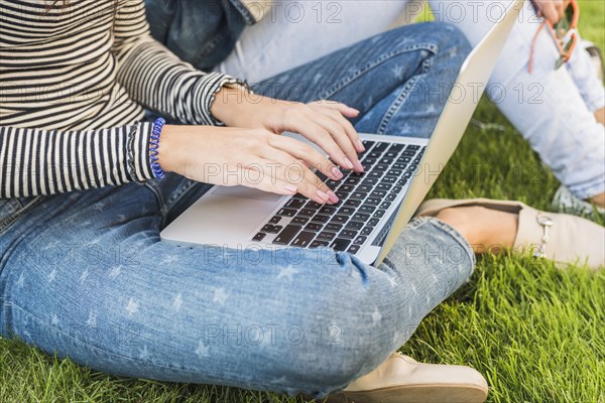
Prompt: Along the viewing direction, how far away is the rolled jean cuff located at (448,233)?
Response: 4.3 ft

Prompt: How long is the beaded bracelet at its longest point?
Response: 0.2 ft

Prompt: distance camera the laptop keyboard
Response: 4.1 ft

